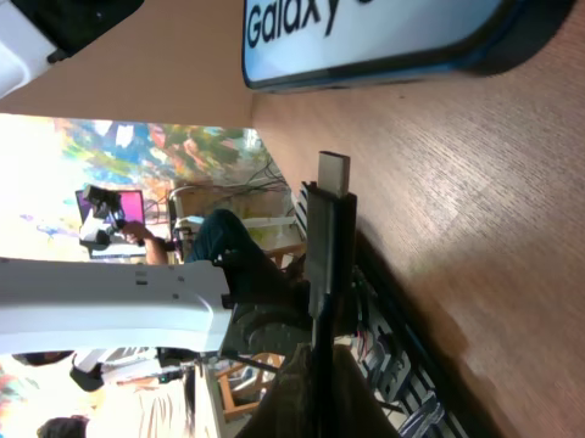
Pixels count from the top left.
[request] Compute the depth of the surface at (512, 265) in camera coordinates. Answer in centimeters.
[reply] 25.6 centimeters
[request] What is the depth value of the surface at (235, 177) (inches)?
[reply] 111.2 inches
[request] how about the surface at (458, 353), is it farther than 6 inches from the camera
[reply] Yep
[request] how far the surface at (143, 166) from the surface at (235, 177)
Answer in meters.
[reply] 0.597 meters
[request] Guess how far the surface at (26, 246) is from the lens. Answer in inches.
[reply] 104.2 inches
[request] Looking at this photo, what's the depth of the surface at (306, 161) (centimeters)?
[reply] 57.9 centimeters
